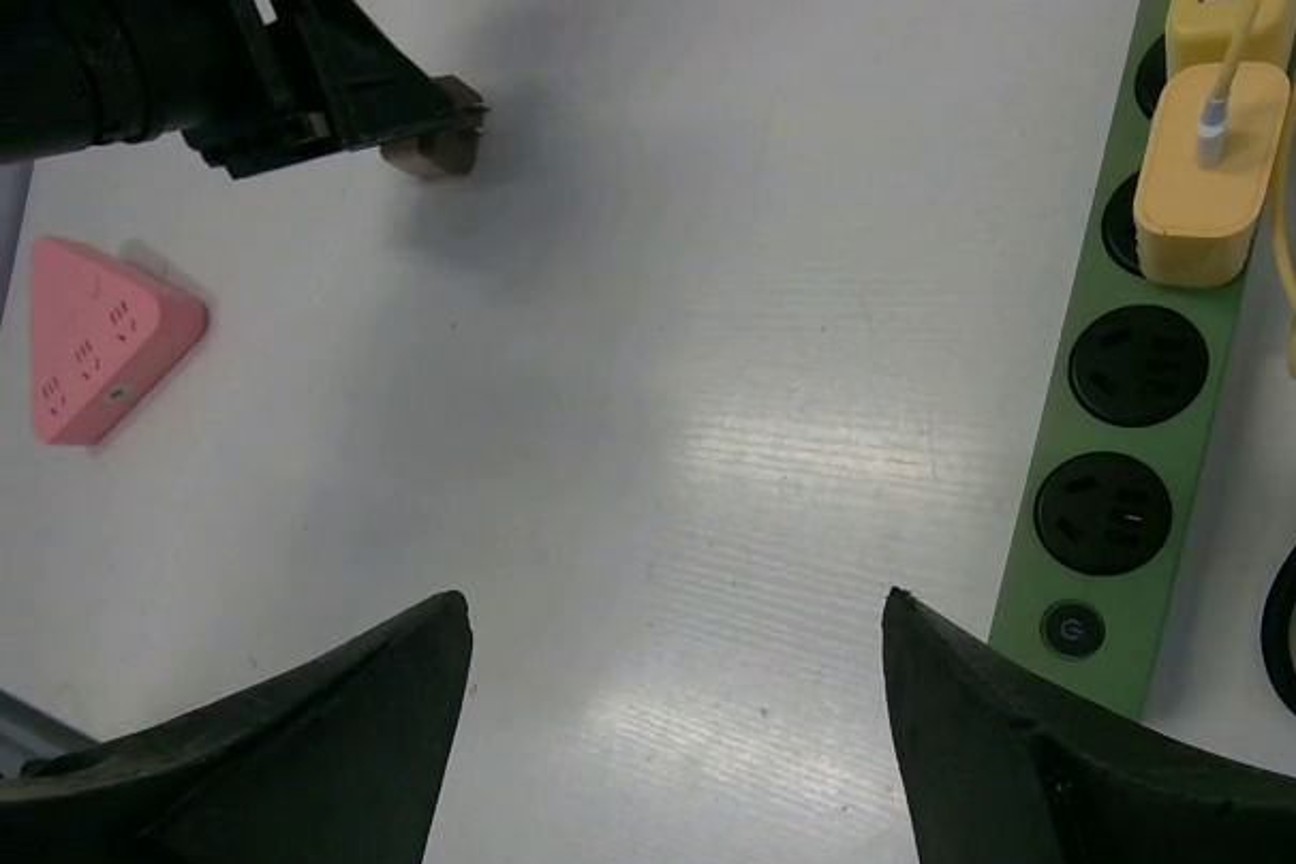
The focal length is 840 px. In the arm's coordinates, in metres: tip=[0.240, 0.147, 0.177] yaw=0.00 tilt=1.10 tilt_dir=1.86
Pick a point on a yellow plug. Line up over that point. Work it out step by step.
Yellow plug: at (1194, 212)
Going straight down, the gripper lands at: (930, 621)
Error right in the picture ≈ 0.088 m
Error up in the picture ≈ 0.097 m
Picture right, in the arm's axes = (cos(yaw), sin(yaw)) = (cos(0.00), sin(0.00)) = (1.000, 0.000)
Picture up, in the arm's axes = (-sin(yaw), cos(yaw)) = (0.000, 1.000)
Move = error right × picture right + error up × picture up = 0.088 × (1.000, 0.000) + 0.097 × (0.000, 1.000) = (0.088, 0.097) m
Goal = tip + move = (0.240, 0.147) + (0.088, 0.097) = (0.328, 0.244) m
Distance to move = √(0.088² + 0.097²) = 0.131 m
Lined up to begin with (within 0.02 m)? 0.131 ≥ 0.02, so no
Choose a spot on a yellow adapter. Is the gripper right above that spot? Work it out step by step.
Yellow adapter: at (1194, 37)
Going straight down, the gripper lands at: (930, 621)
Error right in the picture ≈ 0.091 m
Error up in the picture ≈ 0.143 m
Picture right, in the arm's axes = (cos(yaw), sin(yaw)) = (cos(0.00), sin(0.00)) = (1.000, 0.000)
Picture up, in the arm's axes = (-sin(yaw), cos(yaw)) = (0.000, 1.000)
Move = error right × picture right + error up × picture up = 0.091 × (1.000, 0.000) + 0.143 × (0.000, 1.000) = (0.091, 0.143) m
Goal = tip + move = (0.240, 0.147) + (0.091, 0.143) = (0.331, 0.290) m
Distance to move = √(0.091² + 0.143²) = 0.169 m
Lined up (within 0.02 m)? 0.169 ≥ 0.02, so no
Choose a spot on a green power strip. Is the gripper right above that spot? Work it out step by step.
Green power strip: at (1081, 621)
Going straight down, the gripper lands at: (930, 621)
Error right in the picture ≈ 0.052 m
Error up in the picture ≈ 0.000 m
Picture right, in the arm's axes = (cos(yaw), sin(yaw)) = (cos(0.00), sin(0.00)) = (1.000, 0.000)
Picture up, in the arm's axes = (-sin(yaw), cos(yaw)) = (0.000, 1.000)
Move = error right × picture right + error up × picture up = 0.052 × (1.000, 0.000) + 0.000 × (0.000, 1.000) = (0.052, 0.000) m
Goal = tip + move = (0.240, 0.147) + (0.052, 0.000) = (0.292, 0.147) m
Distance to move = √(0.052² + 0.000²) = 0.052 m
Lined up (within 0.02 m)? 0.052 ≥ 0.02, so no
